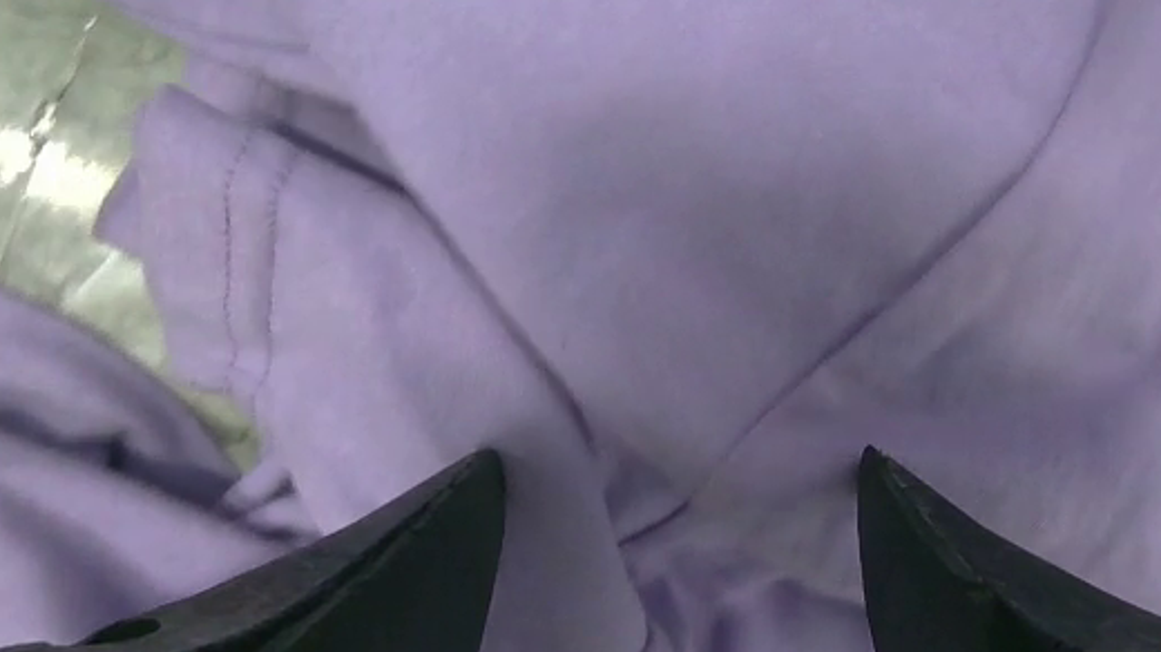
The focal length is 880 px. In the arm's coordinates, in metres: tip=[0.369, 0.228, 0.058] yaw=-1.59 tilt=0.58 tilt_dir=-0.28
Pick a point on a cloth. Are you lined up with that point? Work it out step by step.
Cloth: at (713, 213)
Where the gripper would land: (675, 469)
Error right in the picture ≈ 0.006 m
Error up in the picture ≈ 0.043 m
Picture right, in the arm's axes = (cos(yaw), sin(yaw)) = (cos(-1.59), sin(-1.59)) = (-0.019, -1.000)
Picture up, in the arm's axes = (-sin(yaw), cos(yaw)) = (1.000, -0.019)
Move = error right × picture right + error up × picture up = 0.006 × (-0.019, -1.000) + 0.043 × (1.000, -0.019) = (0.043, -0.007) m
New position = tip + move = (0.369, 0.228) + (0.043, -0.007) = (0.412, 0.221) m
Length of the move = √(0.043² + (-0.007)²) = 0.044 m
Lined up (within 0.02 m)? 0.044 ≥ 0.02, so no
